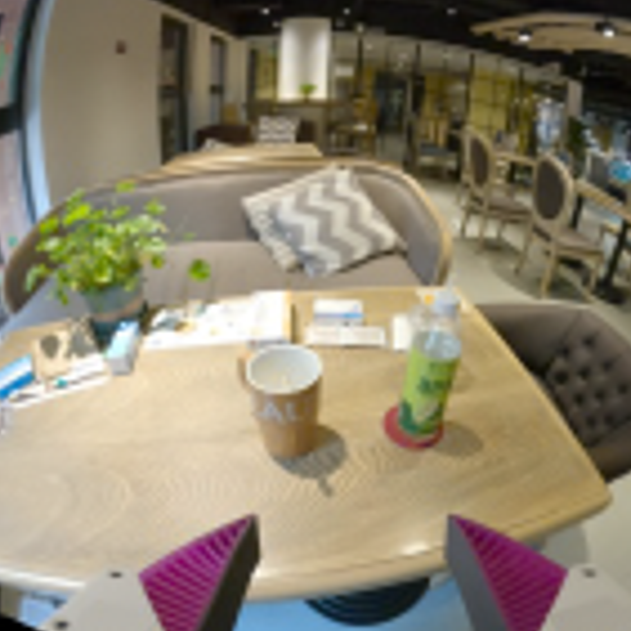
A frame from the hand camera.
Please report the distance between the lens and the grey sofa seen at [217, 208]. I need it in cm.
Estimated at 163.4 cm.
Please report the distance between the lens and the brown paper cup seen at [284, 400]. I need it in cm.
Estimated at 42.4 cm.
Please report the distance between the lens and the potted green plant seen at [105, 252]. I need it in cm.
Estimated at 63.1 cm.
